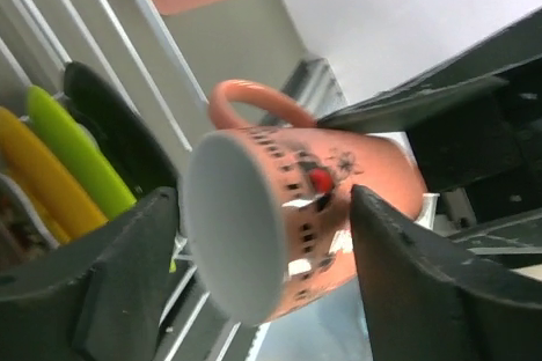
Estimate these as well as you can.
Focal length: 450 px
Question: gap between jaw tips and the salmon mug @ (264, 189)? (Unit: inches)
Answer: roughly 0.5 inches

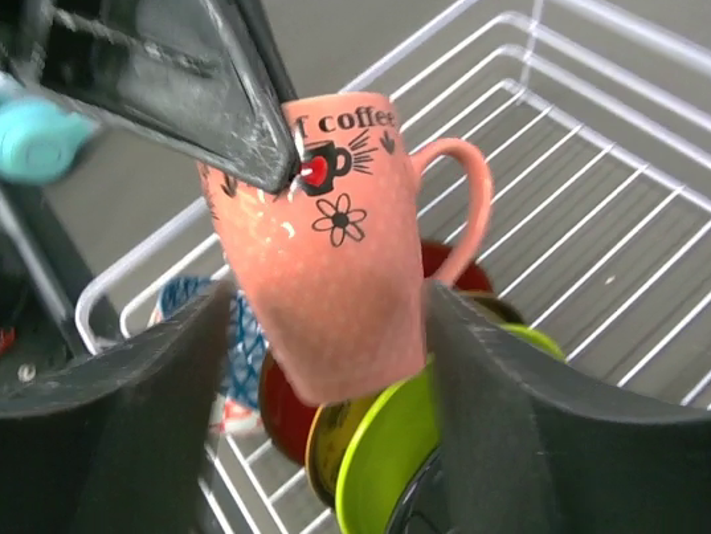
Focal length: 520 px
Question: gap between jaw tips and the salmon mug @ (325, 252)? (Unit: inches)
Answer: roughly 0.4 inches

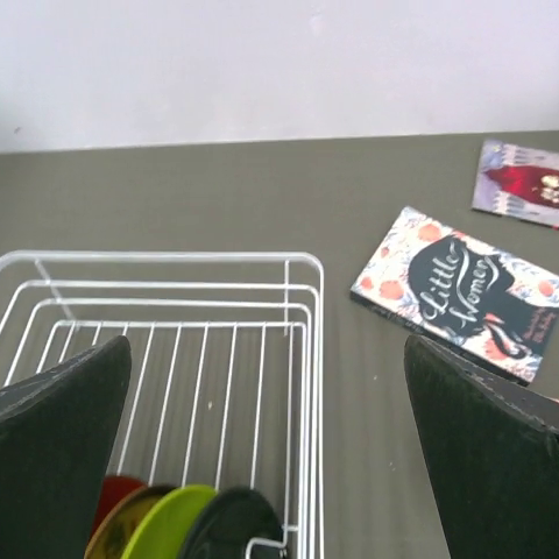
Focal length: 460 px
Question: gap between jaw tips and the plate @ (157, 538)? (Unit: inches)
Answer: roughly 8.5 inches

